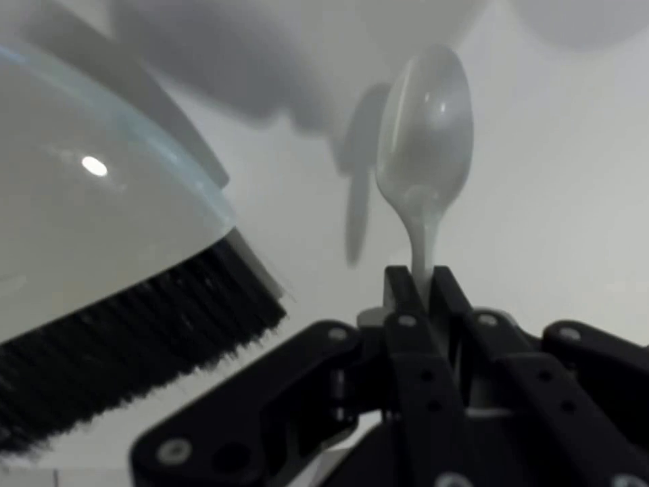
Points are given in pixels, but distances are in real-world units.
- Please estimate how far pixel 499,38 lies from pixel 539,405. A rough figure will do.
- Somewhere around 14cm.
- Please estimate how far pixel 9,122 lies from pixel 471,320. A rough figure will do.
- Somewhere around 13cm.
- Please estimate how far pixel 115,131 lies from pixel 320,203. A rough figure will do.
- Somewhere around 9cm.
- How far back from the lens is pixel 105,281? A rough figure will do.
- Depth: 17cm.
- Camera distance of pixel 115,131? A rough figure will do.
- 14cm from the camera.
